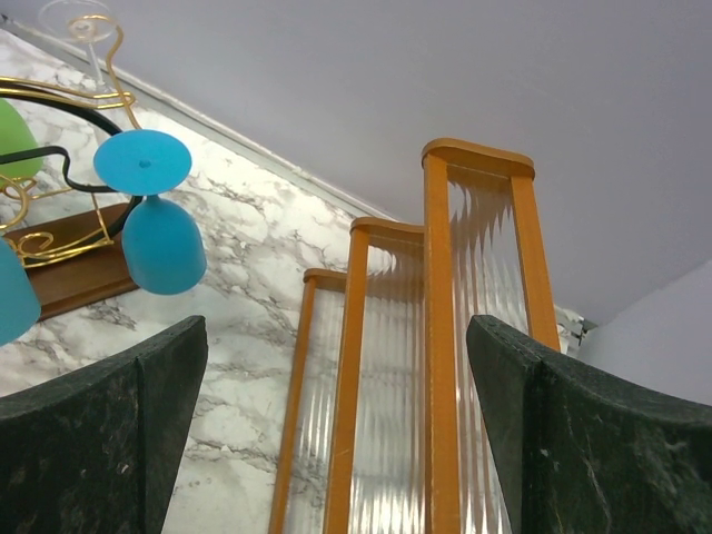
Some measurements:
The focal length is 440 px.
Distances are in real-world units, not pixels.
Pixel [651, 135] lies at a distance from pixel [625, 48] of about 10.2 centimeters.
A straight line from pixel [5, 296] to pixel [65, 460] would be 34.4 centimeters long.
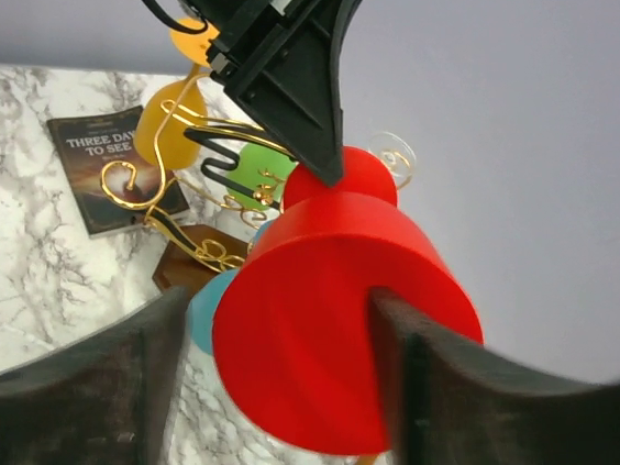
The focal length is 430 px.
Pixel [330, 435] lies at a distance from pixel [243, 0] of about 22.0 centimeters.
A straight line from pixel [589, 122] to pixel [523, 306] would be 26.0 centimeters long.
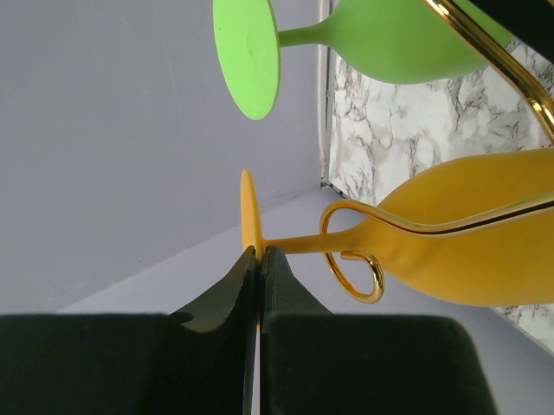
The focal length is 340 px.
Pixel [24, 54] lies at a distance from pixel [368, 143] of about 44.2 centimeters.
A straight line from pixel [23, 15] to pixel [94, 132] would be 13.5 centimeters long.
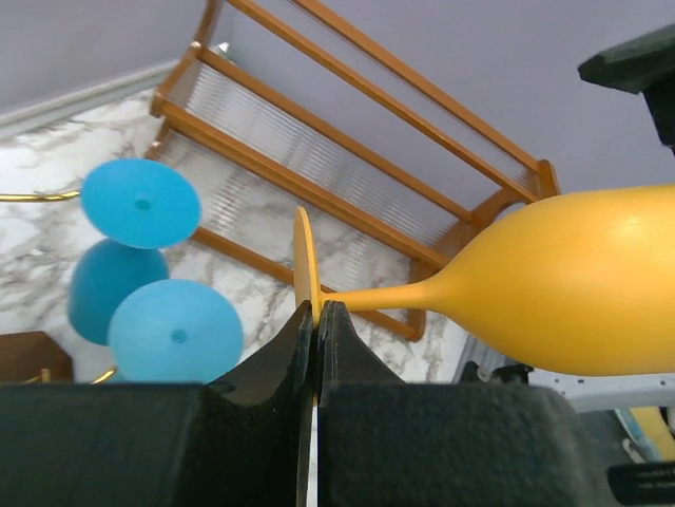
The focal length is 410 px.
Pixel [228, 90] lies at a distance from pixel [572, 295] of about 75.6 centimeters.
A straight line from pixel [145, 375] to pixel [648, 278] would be 23.2 centimeters long.
